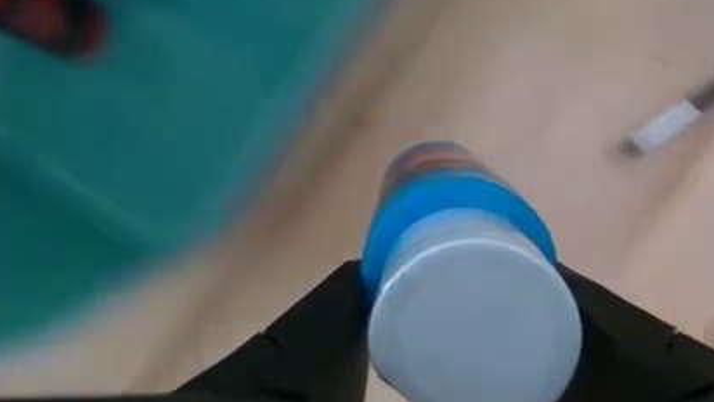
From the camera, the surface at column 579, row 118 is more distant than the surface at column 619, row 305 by 16 cm.
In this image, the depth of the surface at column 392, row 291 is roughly 7 cm.
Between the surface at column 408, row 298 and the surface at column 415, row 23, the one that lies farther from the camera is the surface at column 415, row 23.
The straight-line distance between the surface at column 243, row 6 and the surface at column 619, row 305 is 23 cm.
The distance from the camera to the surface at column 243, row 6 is 26 cm.
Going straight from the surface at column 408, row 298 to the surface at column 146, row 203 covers 22 cm.
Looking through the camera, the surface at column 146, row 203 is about 26 cm away.
